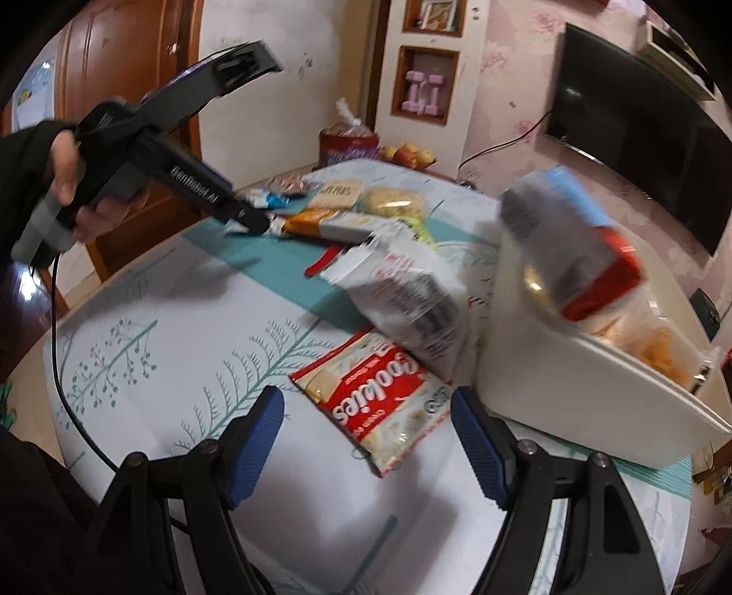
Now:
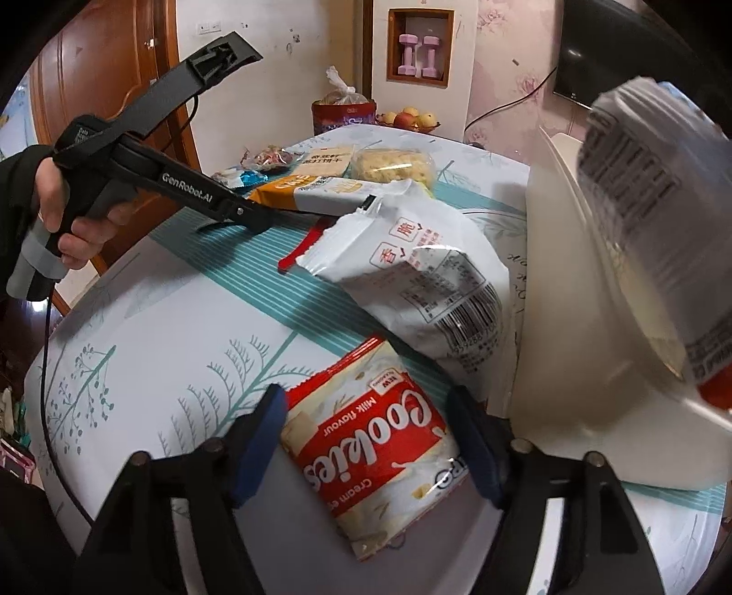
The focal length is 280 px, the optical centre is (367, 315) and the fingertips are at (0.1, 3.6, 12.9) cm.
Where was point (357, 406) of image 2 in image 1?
[366, 363]
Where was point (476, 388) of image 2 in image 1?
[442, 369]
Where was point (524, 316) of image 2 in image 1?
[488, 320]
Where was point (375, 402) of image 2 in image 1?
[378, 360]
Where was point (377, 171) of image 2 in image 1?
[382, 207]
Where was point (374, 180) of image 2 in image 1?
[379, 214]
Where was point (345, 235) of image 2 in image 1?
[353, 261]
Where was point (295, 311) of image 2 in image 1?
[318, 304]
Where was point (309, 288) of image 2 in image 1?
[327, 290]
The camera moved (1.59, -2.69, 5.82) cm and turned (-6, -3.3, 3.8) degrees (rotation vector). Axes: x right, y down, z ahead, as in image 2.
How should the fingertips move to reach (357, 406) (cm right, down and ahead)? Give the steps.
In image 1: (366, 363)
Lens distortion: small
Without the rotation = (366, 363) rotated by (6, 3.3, -3.8) degrees = (384, 333)
Disparity in y = 333 - 406 = -73 px
Pixels from centre = 333 - 315 = 18 px
Depth = (focal length × move down - pixels from centre × move ahead) / disparity = (280 × (-2.69) - 18 × 5.82) / (-73) = (-753.2 - 104.76) / (-73) = -857.96 / (-73) = 11.8 cm
Right of the camera ≈ -0.4 cm
Down from the camera ≈ 4.0 cm
From the fingertips = (right, down, depth) - fingertips = (-0.4, 4.0, 11.8) - (0.1, 3.6, 12.9) = (-0.5, 0.4, -1.1) cm
Between the fingers? yes
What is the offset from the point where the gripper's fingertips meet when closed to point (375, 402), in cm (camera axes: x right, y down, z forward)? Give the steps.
In image 1: (378, 360)
Lens distortion: small
Without the rotation = (378, 360) rotated by (6, 3.3, -3.8) degrees = (396, 329)
Disparity in y = 329 - 402 = -73 px
Pixels from centre = 329 - 315 = 14 px
Depth = (focal length × move down - pixels from centre × move ahead) / disparity = (280 × (-2.69) - 14 × 5.82) / (-73) = (-753.2 - 81.48) / (-73) = -834.68 / (-73) = 11.4 cm
Right of the camera ≈ 0.3 cm
Down from the camera ≈ 3.7 cm
From the fingertips = (right, down, depth) - fingertips = (0.3, 3.7, 11.4) - (0.1, 3.6, 12.9) = (0.2, 0.1, -1.5) cm
Between the fingers? yes
